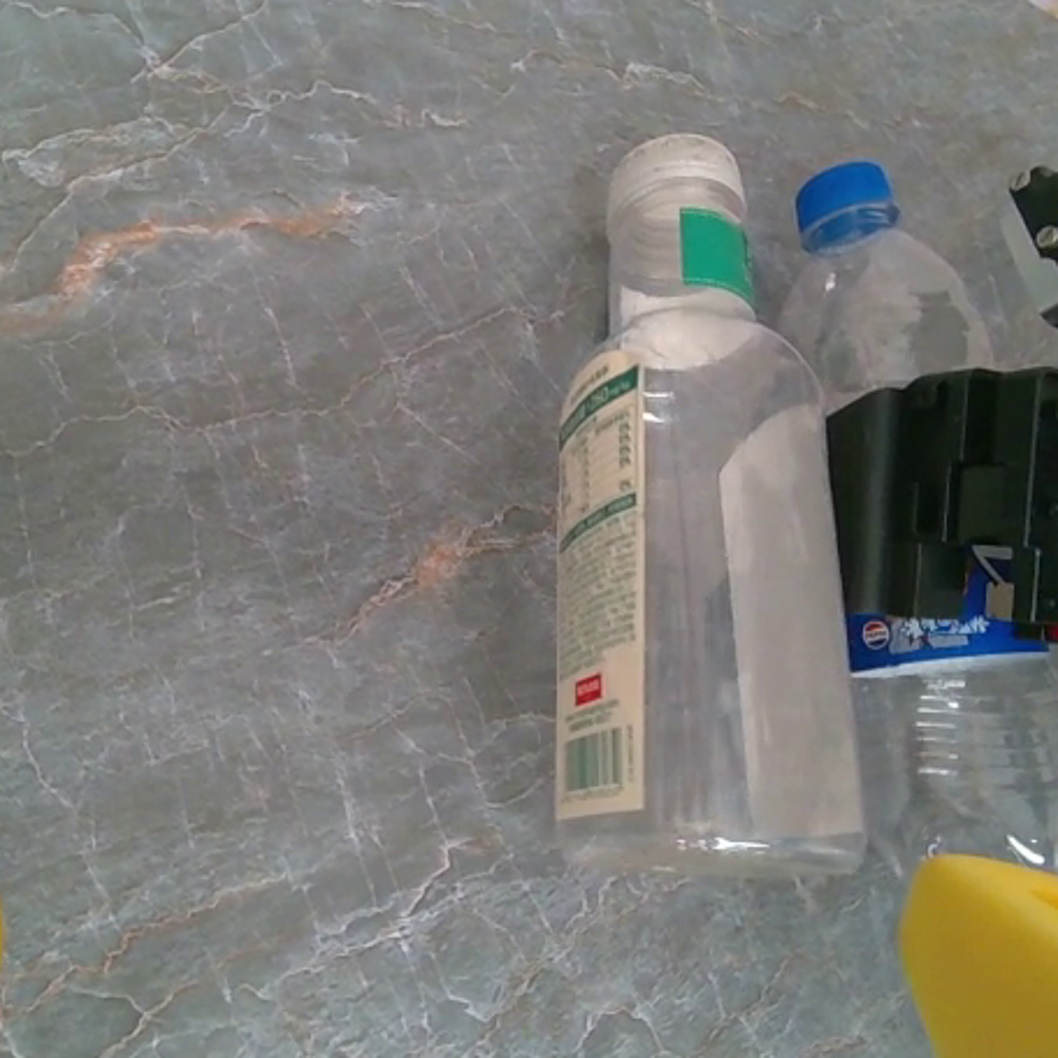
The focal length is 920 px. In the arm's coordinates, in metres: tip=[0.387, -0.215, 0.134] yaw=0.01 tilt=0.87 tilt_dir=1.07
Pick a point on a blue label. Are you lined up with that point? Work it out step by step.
Blue label: pixel (945, 639)
Spot straight below the gripper: (176, 861)
Error right in the picture ≈ 0.187 m
Error up in the picture ≈ 0.052 m
Picture right, in the arm's axes = (cos(yaw), sin(yaw)) = (cos(0.01), sin(0.01)) = (1.000, 0.010)
Picture up, in the arm's axes = (-sin(yaw), cos(yaw)) = (-0.010, 1.000)
Move = error right · picture right + error up · picture up = 0.187 · (1.000, 0.010) + 0.052 · (-0.010, 1.000) = (0.186, 0.054) m
Target = tip + move = (0.387, -0.215) + (0.186, 0.054) = (0.573, -0.161) m
Length of the move = √(0.186² + 0.054²) = 0.194 m
Lined up (within 0.02 m)? 0.194 ≥ 0.02, so no
